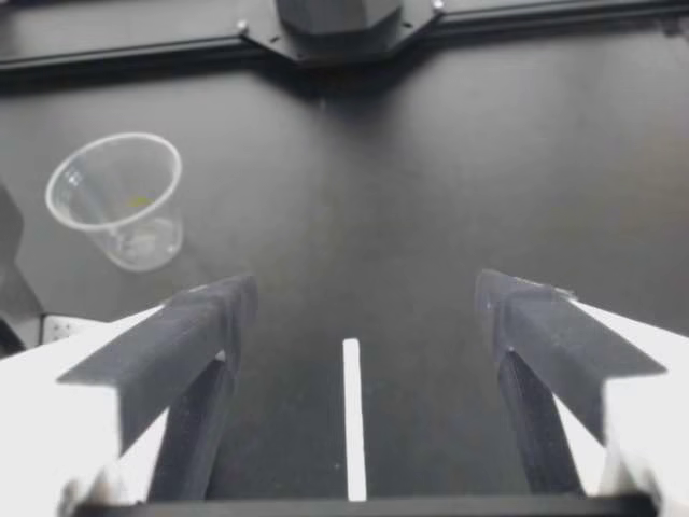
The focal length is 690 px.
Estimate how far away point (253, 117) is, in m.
0.59
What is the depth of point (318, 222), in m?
0.51
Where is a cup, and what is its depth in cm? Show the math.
Pixel: (120, 198)
Endpoints: (114, 135), (114, 263)
Span in pixels = 263 − 135 = 128 px
Physical span ≈ 9.3 cm
Depth = focal length × physical span / span in pixels = 690 × 9.3 / 128 = 50.1 cm
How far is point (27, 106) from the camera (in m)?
0.63
